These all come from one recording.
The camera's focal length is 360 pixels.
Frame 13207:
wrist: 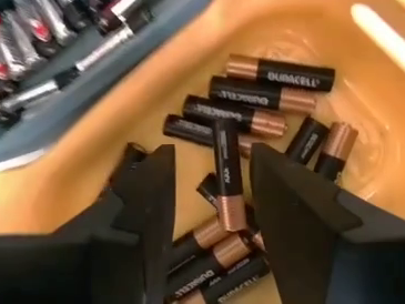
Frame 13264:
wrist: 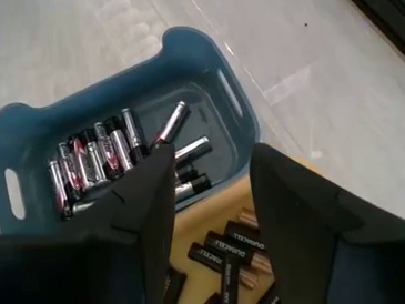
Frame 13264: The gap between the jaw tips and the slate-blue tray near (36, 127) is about 17.8 cm.
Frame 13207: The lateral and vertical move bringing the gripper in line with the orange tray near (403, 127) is 7.2 cm right and 0.2 cm up.
